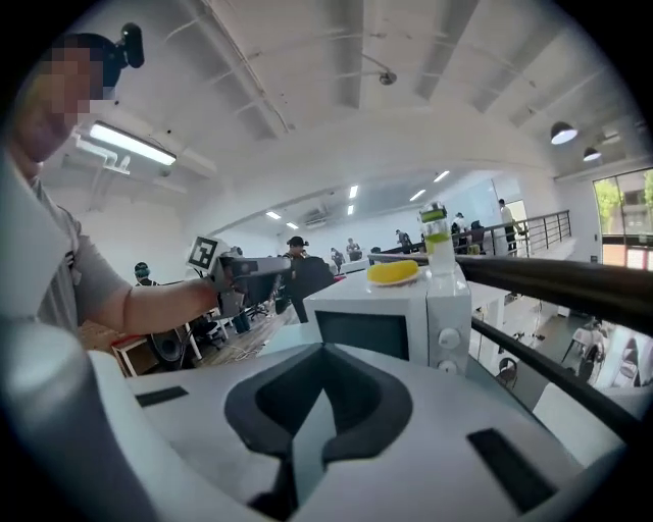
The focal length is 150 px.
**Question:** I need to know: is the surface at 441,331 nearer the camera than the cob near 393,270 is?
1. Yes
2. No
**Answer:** 1

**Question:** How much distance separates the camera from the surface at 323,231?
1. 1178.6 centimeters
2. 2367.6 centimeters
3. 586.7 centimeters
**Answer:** 3

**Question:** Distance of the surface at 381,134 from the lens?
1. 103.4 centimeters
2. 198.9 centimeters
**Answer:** 2

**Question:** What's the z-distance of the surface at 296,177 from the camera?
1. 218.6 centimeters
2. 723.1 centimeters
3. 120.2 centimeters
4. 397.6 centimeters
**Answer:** 1

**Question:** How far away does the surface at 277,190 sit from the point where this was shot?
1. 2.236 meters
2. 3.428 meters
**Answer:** 1

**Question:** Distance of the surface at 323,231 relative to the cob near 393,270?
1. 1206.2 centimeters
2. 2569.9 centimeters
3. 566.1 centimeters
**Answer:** 3

